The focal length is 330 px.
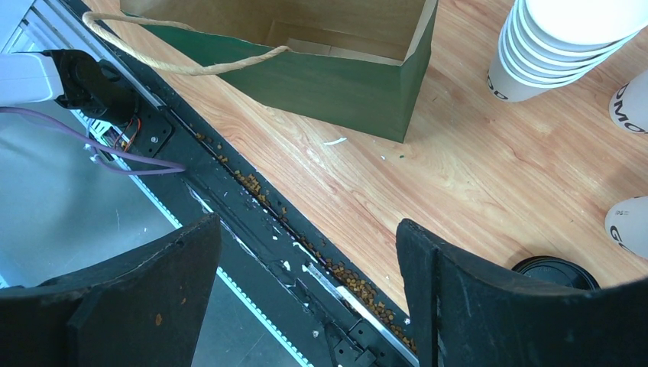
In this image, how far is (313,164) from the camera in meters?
0.48

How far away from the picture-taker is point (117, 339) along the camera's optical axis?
0.07 metres

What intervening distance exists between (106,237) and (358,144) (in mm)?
463

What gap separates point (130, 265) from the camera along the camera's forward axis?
0.286 ft

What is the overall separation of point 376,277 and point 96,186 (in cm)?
50.5

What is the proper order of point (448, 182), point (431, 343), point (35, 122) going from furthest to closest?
1. point (35, 122)
2. point (448, 182)
3. point (431, 343)

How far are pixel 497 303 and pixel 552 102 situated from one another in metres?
0.44

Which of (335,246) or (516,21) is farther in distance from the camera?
(335,246)

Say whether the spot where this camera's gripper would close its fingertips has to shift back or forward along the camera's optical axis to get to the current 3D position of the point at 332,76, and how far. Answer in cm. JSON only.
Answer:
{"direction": "forward", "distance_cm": 9.6}

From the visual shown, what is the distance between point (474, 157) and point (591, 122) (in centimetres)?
13.9

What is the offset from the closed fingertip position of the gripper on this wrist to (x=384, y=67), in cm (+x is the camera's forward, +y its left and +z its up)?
(4.4, -4.4, 8.5)

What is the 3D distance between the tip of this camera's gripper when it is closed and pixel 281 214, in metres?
0.36

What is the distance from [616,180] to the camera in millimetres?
386

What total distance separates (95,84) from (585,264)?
2.228 ft

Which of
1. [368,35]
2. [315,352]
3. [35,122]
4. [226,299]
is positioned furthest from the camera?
[35,122]

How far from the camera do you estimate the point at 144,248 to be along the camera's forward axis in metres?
0.10

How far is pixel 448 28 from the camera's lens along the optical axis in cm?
43.7

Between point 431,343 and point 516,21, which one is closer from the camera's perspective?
point 431,343

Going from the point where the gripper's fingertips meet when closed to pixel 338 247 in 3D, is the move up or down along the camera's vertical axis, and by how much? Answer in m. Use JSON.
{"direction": "down", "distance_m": 0.075}

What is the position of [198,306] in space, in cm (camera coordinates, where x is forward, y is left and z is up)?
(12.0, 4.5, -4.6)

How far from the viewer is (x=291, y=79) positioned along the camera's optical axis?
0.952 ft

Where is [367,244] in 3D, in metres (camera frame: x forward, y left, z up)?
(0.457, -0.065, -0.087)

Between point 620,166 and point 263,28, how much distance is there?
0.47 m

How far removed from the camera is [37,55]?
0.39m

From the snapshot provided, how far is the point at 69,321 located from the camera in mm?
60

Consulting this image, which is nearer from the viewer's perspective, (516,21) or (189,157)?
(516,21)

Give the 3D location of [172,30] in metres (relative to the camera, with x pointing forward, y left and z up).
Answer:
(0.237, 0.108, 0.110)
